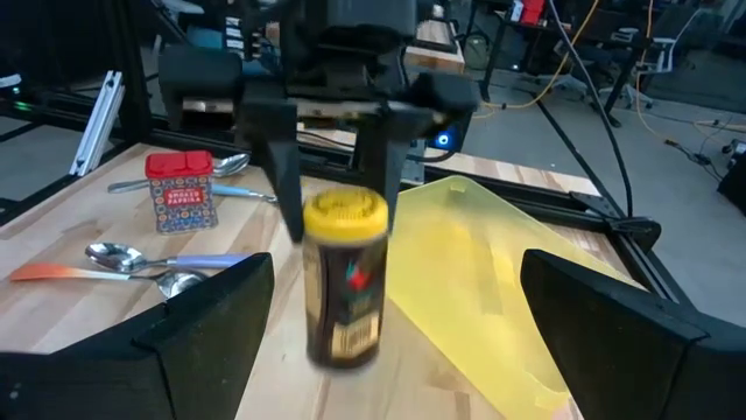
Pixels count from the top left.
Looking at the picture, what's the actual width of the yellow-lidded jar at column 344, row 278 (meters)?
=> around 0.046 m
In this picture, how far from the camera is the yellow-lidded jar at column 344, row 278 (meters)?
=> around 0.206 m
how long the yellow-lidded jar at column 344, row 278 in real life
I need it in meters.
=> around 0.111 m
